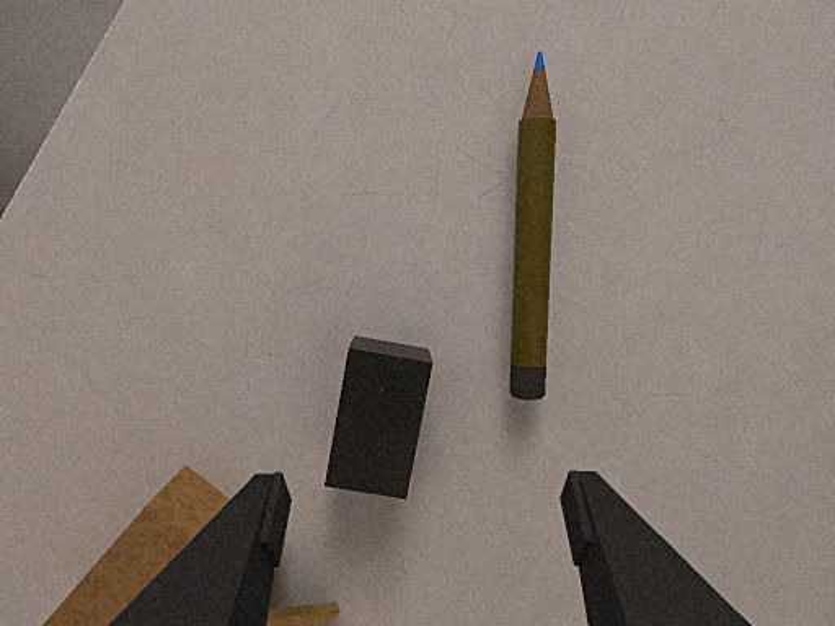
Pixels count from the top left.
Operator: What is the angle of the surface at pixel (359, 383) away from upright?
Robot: approximately 90 degrees
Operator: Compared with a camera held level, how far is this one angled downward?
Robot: approximately 83 degrees
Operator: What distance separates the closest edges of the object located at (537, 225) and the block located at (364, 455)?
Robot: approximately 35 mm
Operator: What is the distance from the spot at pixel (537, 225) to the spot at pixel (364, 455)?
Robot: approximately 116 mm
